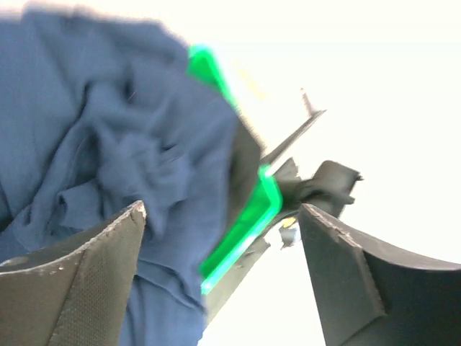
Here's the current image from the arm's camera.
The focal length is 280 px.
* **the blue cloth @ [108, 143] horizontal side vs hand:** Left.
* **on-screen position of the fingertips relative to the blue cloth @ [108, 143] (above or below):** Below.
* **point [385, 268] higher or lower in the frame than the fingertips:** Lower.
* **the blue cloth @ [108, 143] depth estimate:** 196 millimetres.
